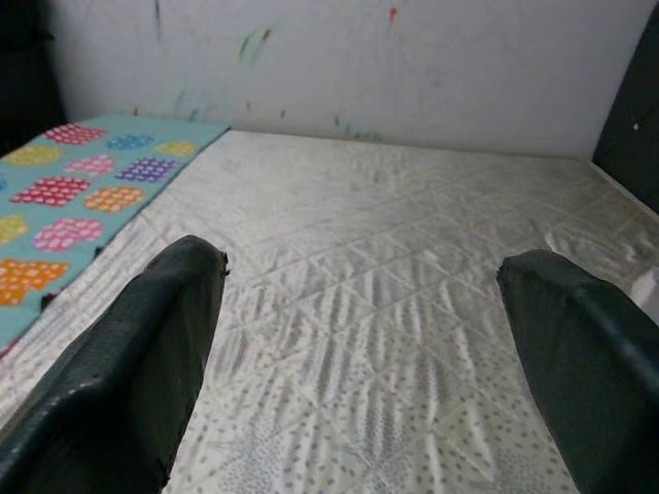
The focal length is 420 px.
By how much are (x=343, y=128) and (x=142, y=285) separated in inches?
54.56

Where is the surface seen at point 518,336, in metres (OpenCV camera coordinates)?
(0.045, 0.022, 0.099)

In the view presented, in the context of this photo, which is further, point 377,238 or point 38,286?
point 377,238

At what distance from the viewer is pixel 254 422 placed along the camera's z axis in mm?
510

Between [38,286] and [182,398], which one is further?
[38,286]

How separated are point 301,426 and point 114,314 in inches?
19.26

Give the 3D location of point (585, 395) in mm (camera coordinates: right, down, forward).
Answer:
(44, 26, 73)

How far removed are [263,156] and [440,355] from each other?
82.0 cm

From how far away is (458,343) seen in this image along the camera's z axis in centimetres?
64.3

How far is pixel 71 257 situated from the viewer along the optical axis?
776 mm

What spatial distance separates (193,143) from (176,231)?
0.494 m

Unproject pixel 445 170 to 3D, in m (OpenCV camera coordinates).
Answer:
(0.337, -0.211, 1.219)

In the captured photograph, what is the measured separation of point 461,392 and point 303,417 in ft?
0.704

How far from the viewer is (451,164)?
1.260m

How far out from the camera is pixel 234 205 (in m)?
0.971

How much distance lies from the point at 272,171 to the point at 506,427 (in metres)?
0.840

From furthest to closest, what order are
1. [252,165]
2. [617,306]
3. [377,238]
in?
1. [252,165]
2. [377,238]
3. [617,306]

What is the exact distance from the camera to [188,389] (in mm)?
81

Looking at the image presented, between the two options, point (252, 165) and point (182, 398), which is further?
point (252, 165)

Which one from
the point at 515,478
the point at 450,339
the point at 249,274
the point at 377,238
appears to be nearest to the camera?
the point at 515,478

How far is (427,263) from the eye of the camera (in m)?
0.814

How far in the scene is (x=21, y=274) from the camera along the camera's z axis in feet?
2.403

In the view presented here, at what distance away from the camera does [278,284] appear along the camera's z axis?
73.6 centimetres
